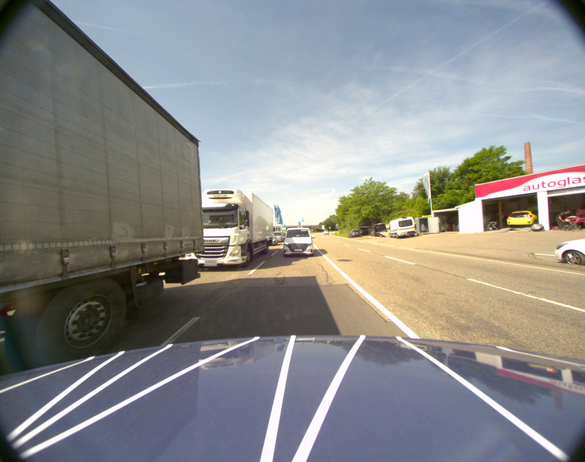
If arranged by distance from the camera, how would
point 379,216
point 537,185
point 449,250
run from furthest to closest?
1. point 379,216
2. point 537,185
3. point 449,250

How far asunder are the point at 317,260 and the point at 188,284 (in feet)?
28.4

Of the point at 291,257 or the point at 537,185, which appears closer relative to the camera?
the point at 291,257

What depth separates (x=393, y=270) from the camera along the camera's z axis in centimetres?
873

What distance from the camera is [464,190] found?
31.1 meters

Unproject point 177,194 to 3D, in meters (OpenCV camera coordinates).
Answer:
(-2.46, -0.84, 4.38)

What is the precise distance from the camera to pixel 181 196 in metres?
4.53

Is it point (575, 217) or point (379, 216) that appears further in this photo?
point (379, 216)

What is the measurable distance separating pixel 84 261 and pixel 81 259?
9 centimetres

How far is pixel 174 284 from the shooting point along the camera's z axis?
4.42 m

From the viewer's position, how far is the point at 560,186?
52.3 ft

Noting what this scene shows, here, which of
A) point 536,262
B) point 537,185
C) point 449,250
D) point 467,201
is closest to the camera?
point 536,262

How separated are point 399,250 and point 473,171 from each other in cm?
2193

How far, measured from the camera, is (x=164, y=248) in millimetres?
3883

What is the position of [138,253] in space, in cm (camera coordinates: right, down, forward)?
(-242, 31, 320)

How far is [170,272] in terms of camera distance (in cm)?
445

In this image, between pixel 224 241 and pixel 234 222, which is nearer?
pixel 224 241

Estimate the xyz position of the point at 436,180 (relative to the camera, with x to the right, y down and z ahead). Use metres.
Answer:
(23.03, -8.52, 33.08)

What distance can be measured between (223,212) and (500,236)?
2300 centimetres

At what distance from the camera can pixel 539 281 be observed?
21.0 feet

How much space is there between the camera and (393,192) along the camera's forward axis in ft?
144

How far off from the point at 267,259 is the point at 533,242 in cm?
1773

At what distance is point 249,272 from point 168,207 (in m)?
5.43
